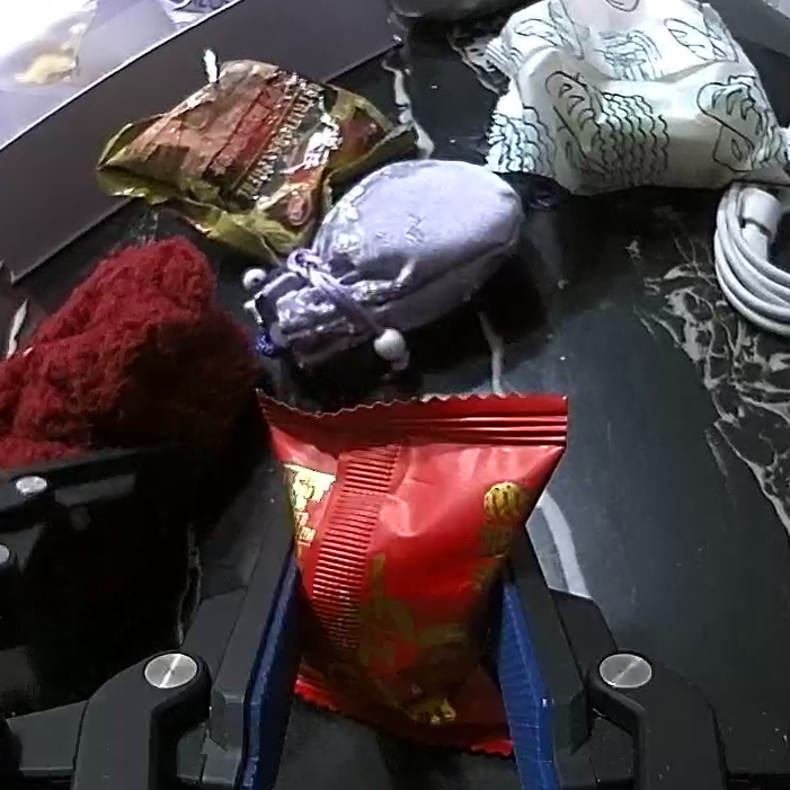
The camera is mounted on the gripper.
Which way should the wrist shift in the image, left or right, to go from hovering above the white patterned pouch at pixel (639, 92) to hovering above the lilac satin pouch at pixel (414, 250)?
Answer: left
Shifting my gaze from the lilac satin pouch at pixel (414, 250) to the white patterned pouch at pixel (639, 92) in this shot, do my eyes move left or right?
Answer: right
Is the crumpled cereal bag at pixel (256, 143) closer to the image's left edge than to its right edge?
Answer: yes
